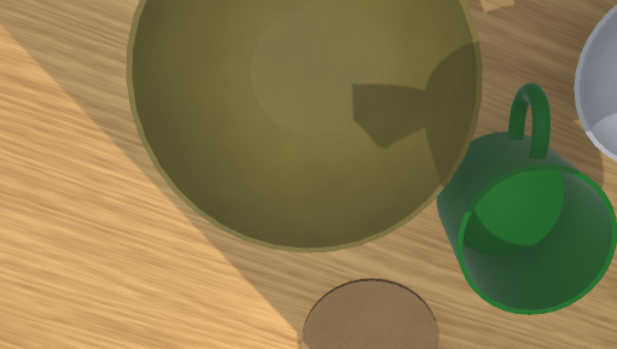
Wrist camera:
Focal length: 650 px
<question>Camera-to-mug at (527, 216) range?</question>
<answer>about 416 mm</answer>
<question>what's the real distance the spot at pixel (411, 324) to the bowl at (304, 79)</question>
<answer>about 182 mm</answer>
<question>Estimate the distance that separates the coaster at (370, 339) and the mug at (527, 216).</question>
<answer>about 138 mm</answer>
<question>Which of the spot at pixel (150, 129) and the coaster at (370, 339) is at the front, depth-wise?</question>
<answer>the spot at pixel (150, 129)</answer>
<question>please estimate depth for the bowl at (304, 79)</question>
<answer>about 401 mm</answer>
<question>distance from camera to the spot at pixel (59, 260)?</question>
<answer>about 447 mm</answer>
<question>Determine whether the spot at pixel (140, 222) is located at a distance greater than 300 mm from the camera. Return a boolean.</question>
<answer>true</answer>
